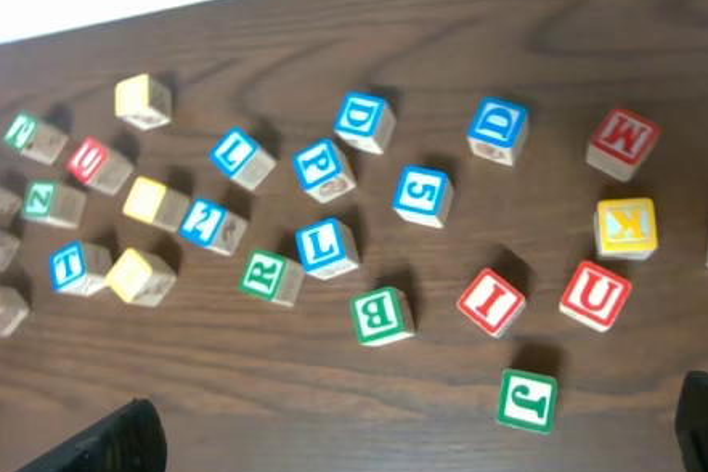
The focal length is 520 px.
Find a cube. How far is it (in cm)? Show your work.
Pixel: (382, 318)
Edge pixels: (353, 325), (408, 308)
Apparent span = √((408 - 353)² + (325 - 308)²) = 58 px
True span ≈ 3.6 cm
Depth = focal length · true span / apparent span = 520 · 3.6 / 58 = 32.3 cm
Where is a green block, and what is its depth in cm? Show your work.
Pixel: (528, 389)
Edge pixels: (523, 428), (532, 373)
Apparent span = √((532 - 523)² + (428 - 373)²) = 56 px
True span ≈ 3.1 cm
Depth = focal length · true span / apparent span = 520 · 3.1 / 56 = 28.8 cm
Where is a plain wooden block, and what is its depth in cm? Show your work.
Pixel: (140, 278)
Edge pixels: (119, 260), (162, 296)
Apparent span = √((162 - 119)² + (296 - 260)²) = 56 px
True span ≈ 4.0 cm
Depth = focal length · true span / apparent span = 520 · 4.0 / 56 = 37.1 cm
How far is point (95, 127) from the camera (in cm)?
46.2
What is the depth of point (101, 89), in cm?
47.1
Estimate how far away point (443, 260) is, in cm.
35.3
